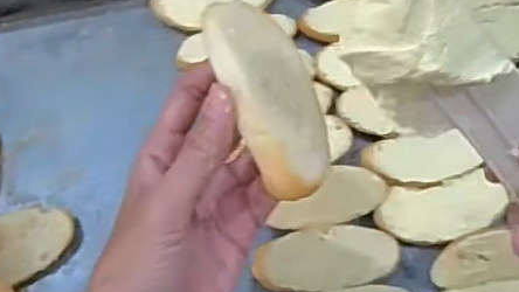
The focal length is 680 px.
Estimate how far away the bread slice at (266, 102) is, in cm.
30.2
